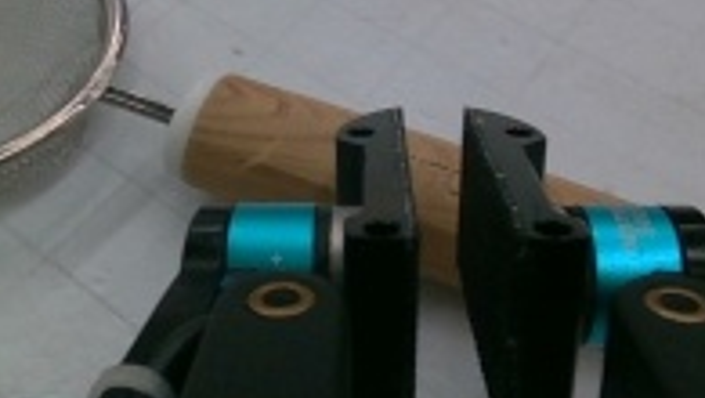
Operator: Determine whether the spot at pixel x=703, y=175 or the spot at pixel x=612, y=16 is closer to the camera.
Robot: That's the spot at pixel x=703, y=175.
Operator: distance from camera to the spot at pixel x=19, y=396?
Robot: 4.8 inches, roughly.
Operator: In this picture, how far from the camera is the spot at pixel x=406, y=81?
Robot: About 6.2 inches.
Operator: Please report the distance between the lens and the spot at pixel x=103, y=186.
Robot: I'd say 5.6 inches.
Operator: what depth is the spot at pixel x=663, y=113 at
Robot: Somewhere near 6.1 inches.
